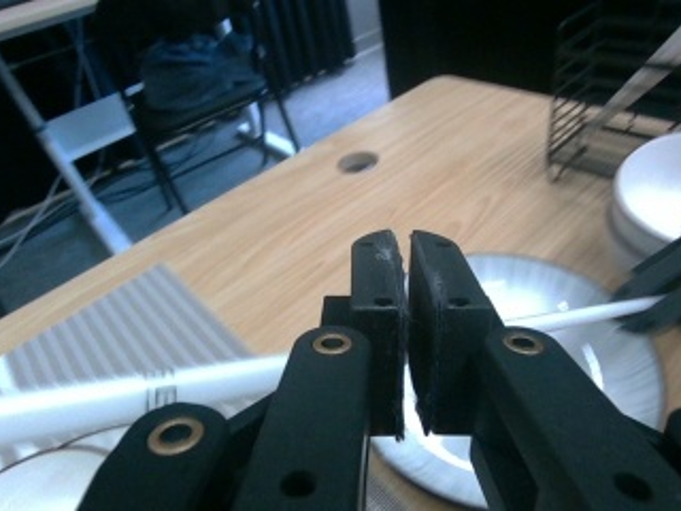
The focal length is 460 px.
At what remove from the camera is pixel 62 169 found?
1625 mm

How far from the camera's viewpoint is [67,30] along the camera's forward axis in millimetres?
1685

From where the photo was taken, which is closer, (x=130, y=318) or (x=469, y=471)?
(x=469, y=471)

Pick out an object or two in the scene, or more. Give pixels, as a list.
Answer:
- chopstick [565,314]

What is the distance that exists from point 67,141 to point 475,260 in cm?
169.2

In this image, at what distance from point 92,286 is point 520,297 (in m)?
0.40

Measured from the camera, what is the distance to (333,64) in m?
2.51

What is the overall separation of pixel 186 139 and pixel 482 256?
2115 mm

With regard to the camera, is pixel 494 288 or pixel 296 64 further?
pixel 296 64

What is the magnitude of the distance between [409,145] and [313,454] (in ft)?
1.76

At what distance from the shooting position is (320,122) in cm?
208.5

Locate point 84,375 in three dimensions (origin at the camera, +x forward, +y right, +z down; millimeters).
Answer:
(373, -203, 96)

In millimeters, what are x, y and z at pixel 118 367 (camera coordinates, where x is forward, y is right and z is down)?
(374, -177, 89)

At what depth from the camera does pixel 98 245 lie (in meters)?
1.67

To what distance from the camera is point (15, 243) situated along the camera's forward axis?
5.741 feet

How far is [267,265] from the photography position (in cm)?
43.6

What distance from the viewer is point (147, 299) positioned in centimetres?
43.0
